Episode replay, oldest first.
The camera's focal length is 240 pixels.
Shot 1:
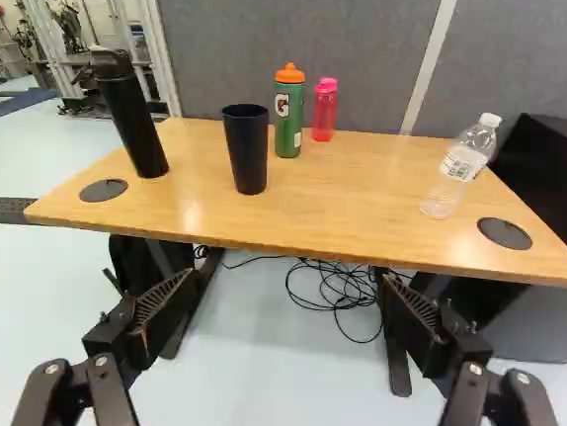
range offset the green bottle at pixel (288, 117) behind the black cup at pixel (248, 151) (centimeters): 14.6
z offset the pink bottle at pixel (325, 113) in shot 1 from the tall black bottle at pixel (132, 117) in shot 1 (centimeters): 23.4
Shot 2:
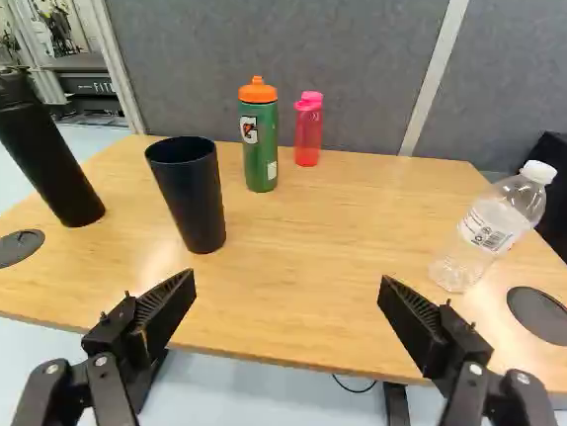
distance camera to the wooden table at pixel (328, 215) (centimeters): 48.4
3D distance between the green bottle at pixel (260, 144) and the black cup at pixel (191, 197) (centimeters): 20.7
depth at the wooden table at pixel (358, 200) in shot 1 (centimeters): 53.1
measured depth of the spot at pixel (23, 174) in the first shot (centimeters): 196.1
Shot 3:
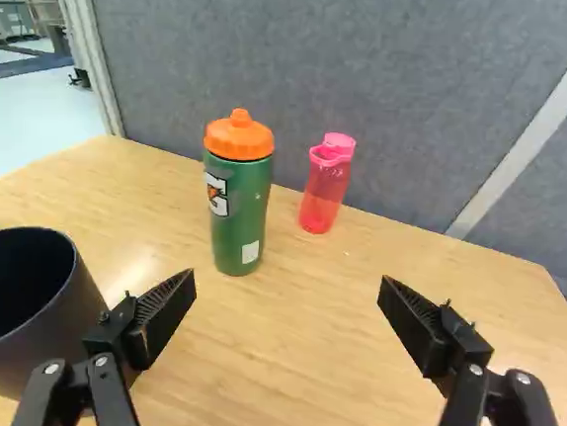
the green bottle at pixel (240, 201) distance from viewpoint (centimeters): 26.0
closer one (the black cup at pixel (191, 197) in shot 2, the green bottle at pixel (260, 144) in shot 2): black cup
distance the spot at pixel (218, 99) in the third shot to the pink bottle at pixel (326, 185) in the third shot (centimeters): 31.6
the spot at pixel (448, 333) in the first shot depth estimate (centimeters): 11.2
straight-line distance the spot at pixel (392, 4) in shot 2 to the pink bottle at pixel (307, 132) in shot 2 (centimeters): 34.0
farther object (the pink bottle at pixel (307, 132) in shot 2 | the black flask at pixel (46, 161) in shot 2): pink bottle
